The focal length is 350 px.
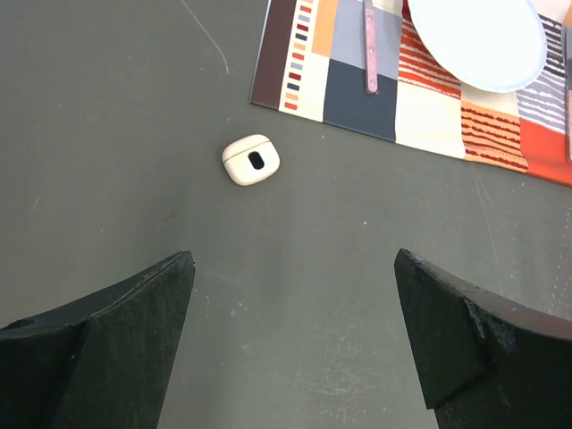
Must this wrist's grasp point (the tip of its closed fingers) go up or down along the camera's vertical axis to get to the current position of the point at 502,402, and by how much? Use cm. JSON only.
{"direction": "down", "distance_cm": 2.0}

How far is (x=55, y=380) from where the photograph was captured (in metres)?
0.066

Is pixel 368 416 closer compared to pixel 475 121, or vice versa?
pixel 368 416

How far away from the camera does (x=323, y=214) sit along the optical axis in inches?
14.48

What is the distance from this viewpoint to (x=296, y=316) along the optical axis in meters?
0.336

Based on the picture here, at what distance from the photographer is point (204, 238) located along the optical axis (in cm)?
33.1

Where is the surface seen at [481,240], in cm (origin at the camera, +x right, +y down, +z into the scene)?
(22.7, 3.1, 41.2)

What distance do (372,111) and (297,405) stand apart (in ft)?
1.069

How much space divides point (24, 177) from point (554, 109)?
0.652 meters

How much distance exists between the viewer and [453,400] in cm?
9.4

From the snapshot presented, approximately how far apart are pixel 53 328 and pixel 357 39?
1.500 ft

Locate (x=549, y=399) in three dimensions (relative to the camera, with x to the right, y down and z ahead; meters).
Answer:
(0.045, 0.032, 0.060)

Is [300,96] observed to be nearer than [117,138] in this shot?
No

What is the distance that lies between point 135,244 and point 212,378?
137 millimetres

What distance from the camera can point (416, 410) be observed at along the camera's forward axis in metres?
0.344

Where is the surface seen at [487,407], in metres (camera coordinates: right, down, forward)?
(0.044, 0.044, 0.078)

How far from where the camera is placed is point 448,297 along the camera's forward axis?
0.319ft

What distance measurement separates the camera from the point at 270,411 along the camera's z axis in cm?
31.1

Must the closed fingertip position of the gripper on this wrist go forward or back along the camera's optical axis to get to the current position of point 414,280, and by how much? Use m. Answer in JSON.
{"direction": "back", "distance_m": 0.024}

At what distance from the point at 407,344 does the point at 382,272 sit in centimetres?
7.7

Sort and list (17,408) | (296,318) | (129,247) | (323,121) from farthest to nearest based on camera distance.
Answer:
(323,121) > (296,318) > (129,247) > (17,408)

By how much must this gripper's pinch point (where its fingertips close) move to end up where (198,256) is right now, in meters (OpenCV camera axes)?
(-0.087, 0.020, 0.177)

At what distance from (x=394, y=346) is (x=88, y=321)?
0.335 m

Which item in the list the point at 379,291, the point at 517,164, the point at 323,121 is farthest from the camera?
the point at 517,164

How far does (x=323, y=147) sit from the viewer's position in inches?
15.20

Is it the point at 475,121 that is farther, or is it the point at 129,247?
the point at 475,121

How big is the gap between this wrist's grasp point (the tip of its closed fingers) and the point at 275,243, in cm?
19.9
